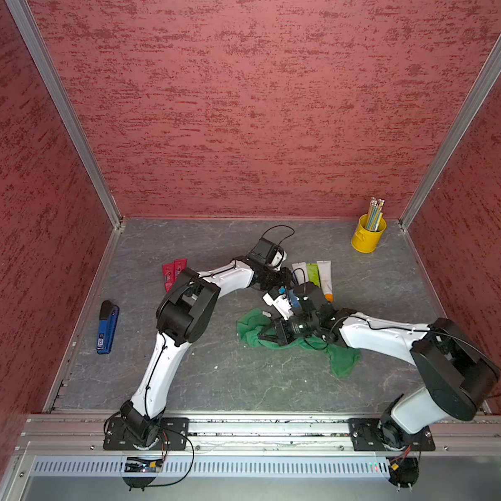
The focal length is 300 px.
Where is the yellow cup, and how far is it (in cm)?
(364, 240), 108.1 cm
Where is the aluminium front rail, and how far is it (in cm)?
(475, 434), 77.1 cm
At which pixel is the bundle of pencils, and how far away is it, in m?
(377, 205), 1.054 m
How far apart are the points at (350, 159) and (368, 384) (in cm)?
71.6
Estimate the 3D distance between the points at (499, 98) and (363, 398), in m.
0.890
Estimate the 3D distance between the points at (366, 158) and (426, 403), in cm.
77.4
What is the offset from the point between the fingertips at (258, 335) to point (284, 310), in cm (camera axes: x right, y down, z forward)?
6.7, -7.9, -4.0
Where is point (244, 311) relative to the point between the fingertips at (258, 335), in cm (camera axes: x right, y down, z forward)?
-4.1, -3.8, 13.7
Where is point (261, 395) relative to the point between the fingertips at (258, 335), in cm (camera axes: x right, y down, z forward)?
0.8, 15.5, -2.5
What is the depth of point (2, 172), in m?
0.690
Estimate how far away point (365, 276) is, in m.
1.072
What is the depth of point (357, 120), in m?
0.941
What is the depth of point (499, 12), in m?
0.735
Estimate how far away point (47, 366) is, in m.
0.850
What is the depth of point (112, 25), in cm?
75.1
